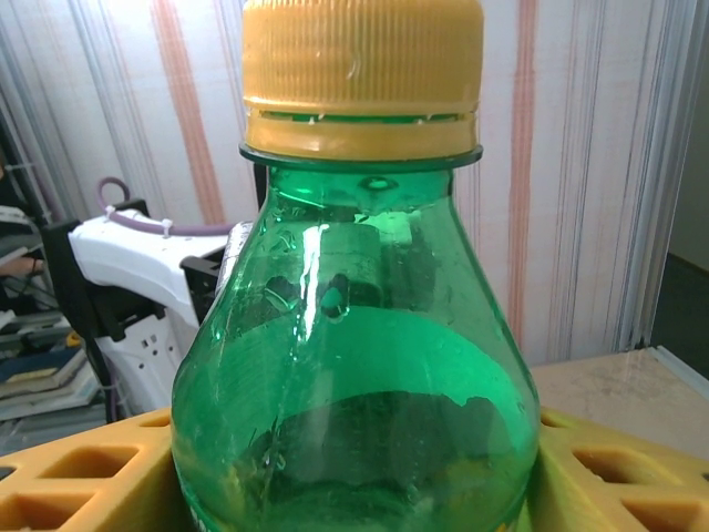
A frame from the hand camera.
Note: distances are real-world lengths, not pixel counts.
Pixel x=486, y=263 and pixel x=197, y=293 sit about 24.5 inches from each other.
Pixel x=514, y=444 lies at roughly 2.6 inches from the camera.
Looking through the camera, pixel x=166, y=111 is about 25.7 inches away.
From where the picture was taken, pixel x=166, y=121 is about 25.9 inches away.
